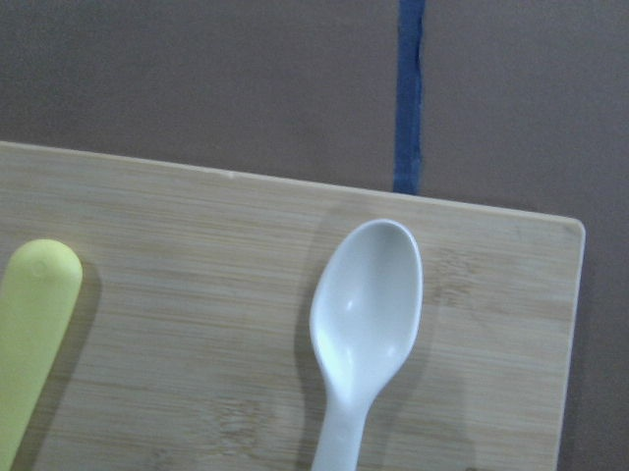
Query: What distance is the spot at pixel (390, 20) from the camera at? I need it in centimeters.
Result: 17.1 cm.
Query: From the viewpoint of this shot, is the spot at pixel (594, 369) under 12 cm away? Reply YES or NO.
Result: NO.
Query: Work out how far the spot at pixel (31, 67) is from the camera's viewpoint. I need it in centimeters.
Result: 16.8 cm.
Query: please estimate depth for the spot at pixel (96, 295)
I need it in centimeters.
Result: 15.5 cm.
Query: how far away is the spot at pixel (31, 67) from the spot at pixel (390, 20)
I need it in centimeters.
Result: 13.4 cm.
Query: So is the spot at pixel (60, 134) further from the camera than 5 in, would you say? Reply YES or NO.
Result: YES.
